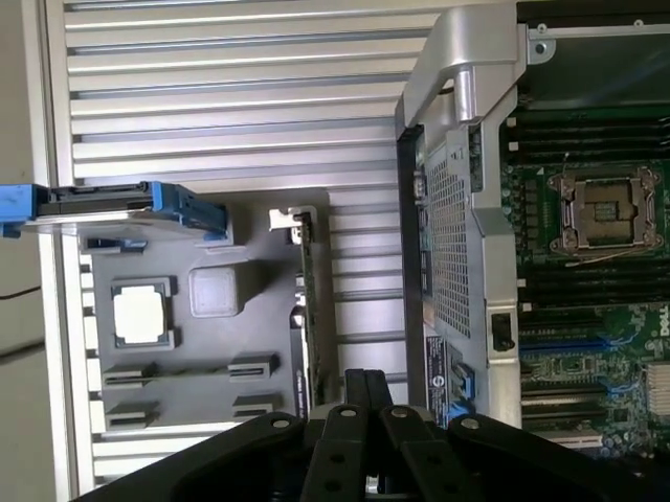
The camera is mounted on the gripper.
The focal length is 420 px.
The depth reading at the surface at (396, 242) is 0.38 m.
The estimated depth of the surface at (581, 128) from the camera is 0.36 m.
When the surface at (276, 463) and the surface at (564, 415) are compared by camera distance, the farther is the surface at (564, 415).
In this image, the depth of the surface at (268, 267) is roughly 0.37 m.
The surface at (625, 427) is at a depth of 0.36 m.
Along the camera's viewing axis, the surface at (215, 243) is 0.35 m out.
